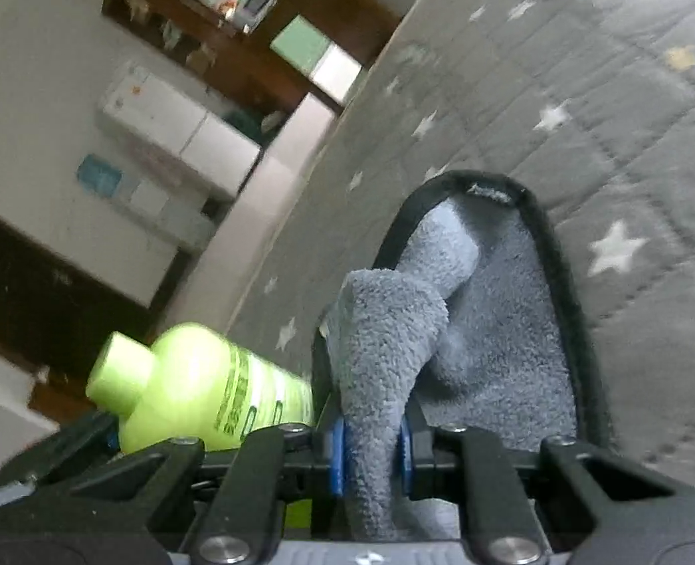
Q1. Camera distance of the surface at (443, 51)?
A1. ~15.7 inches

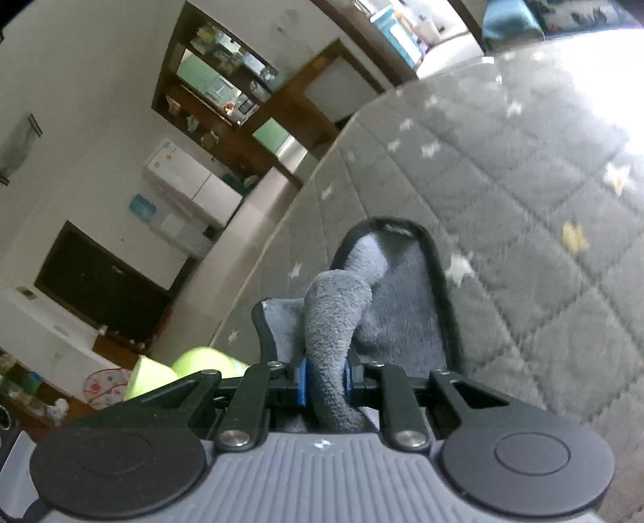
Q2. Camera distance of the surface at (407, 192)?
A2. ~10.3 inches

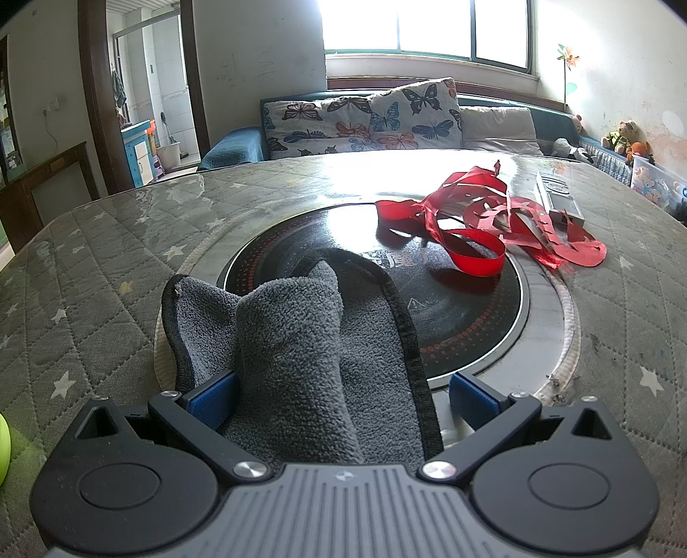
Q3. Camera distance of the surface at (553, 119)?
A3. ~65.9 inches

